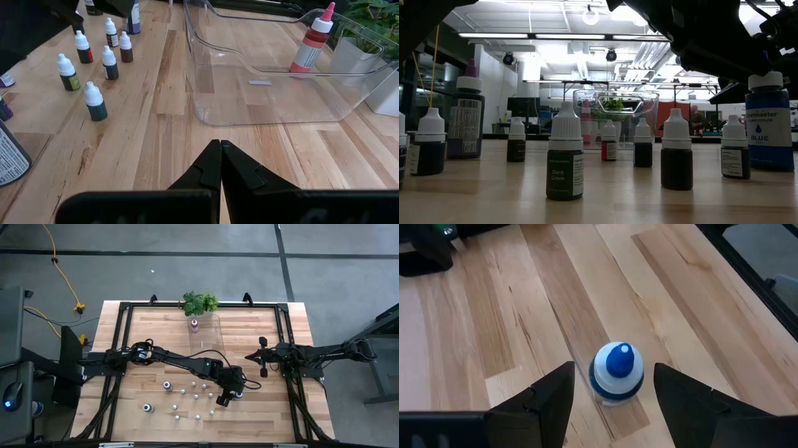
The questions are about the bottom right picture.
For the fingers to line up with the blue-capped bottle located at 616,375, the hand should shift 0.2 cm left.
